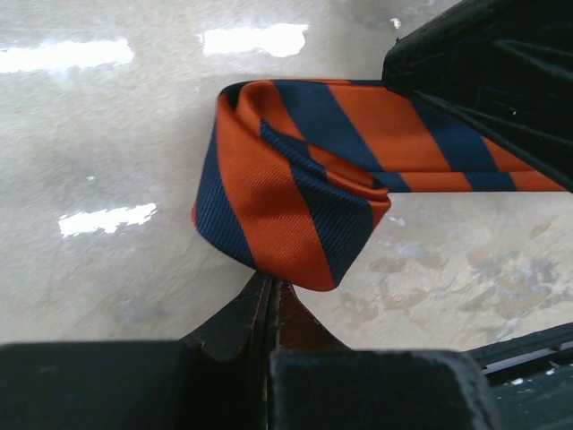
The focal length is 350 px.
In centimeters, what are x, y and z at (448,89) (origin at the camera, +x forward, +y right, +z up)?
(10.0, 4.5, 3.7)

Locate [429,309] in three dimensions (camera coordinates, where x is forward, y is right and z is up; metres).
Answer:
(0.187, 0.074, -0.049)

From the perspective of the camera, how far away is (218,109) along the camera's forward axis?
11.4cm

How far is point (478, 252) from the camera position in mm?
183

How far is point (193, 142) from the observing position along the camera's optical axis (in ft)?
0.449

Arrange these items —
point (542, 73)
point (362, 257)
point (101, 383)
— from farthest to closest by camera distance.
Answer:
point (362, 257) → point (542, 73) → point (101, 383)

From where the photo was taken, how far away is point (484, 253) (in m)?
0.184

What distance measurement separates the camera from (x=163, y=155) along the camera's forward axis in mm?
136

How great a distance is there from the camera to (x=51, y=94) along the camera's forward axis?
122 mm

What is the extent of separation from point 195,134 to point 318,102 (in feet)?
0.162

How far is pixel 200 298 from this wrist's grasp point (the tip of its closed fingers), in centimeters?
3.6

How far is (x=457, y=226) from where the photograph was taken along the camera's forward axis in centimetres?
17.5

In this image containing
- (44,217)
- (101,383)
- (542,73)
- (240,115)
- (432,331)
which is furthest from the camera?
(432,331)

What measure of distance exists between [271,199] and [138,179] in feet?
0.200

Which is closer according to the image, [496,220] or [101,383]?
[101,383]

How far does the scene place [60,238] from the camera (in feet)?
0.447

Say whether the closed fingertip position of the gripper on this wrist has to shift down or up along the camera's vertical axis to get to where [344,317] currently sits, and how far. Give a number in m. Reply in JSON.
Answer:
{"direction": "down", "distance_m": 0.026}

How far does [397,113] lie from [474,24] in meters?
0.057

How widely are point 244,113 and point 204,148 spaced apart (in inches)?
1.36

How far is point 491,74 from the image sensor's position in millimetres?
89

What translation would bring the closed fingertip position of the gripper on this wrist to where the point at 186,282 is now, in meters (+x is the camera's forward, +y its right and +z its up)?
(0.005, -0.038, -0.004)

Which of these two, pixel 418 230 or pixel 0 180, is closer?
pixel 0 180

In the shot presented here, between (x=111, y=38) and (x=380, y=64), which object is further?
(x=380, y=64)

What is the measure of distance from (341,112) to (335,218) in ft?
0.162

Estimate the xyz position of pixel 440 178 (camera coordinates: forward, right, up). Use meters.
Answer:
(0.157, 0.067, 0.018)

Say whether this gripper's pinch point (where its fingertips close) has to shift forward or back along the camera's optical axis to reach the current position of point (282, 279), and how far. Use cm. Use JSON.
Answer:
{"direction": "back", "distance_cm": 2.5}

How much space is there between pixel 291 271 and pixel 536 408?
0.219 meters
